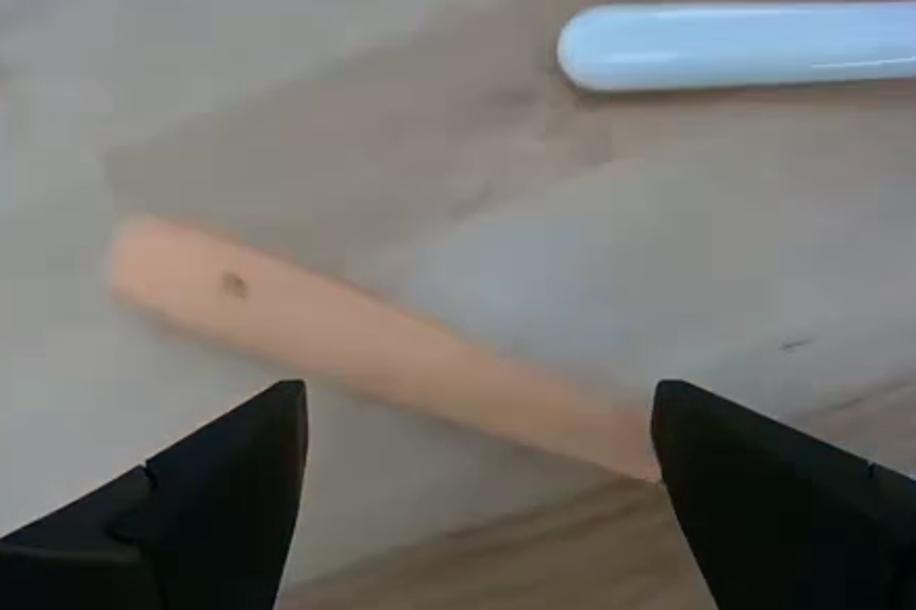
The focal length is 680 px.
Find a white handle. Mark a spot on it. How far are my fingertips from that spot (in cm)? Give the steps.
Where the fingertips would meet: pixel (481, 411), depth ≈ 11.0 cm
White handle: pixel (683, 46), depth ≈ 12.3 cm
Forward = object depth - fingertip depth = 12.3 - 11.0 = 1.3 cm
Right of the fingertips ≈ 3.9 cm
Down from the fingertips ≈ -6.5 cm
Straight-line distance = √(forward² + right² + down²) = √(1.3² + 3.9² + (-6.5)²) = 7.7 cm
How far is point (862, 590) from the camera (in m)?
0.063
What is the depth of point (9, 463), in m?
0.126
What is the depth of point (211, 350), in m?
0.128
